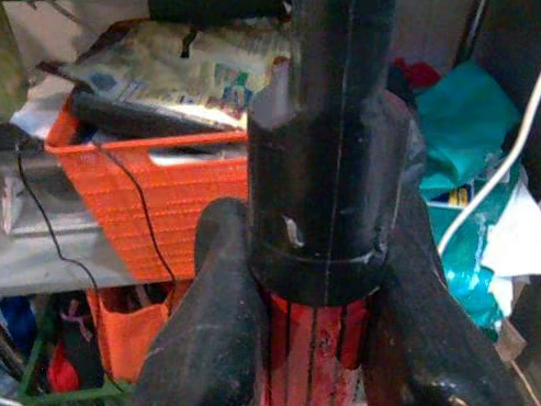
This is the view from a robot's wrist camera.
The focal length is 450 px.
Between the spot at (300,209) and the spot at (269,354), how far is it (cm)? Reply in plain English. From the spot at (269,354) to the spot at (300,209) it is 3.5cm.
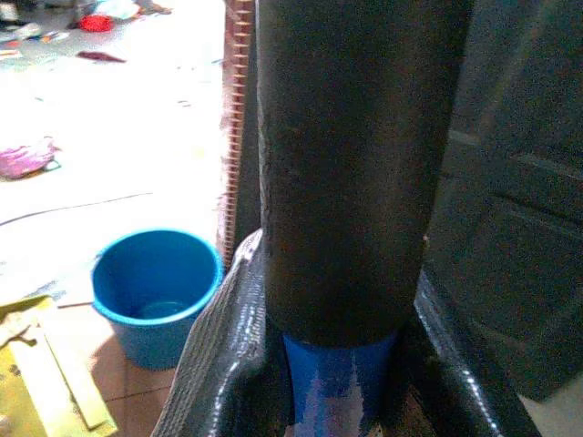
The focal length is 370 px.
Between the spot at (562,390) and the spot at (242,68), how far is it (cm)? Reply in plain English. From the spot at (242,68) to the spot at (562,390) it is 105.1cm.
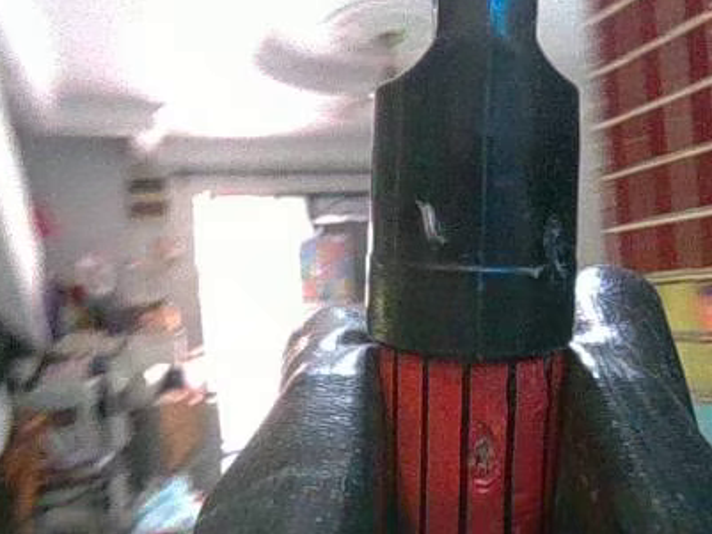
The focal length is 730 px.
Between the spot at (514,368) and the spot at (402,242), how far is it (cm)? Reply in plain English. From the spot at (402,242) to the spot at (514,368) it is 1.7cm.
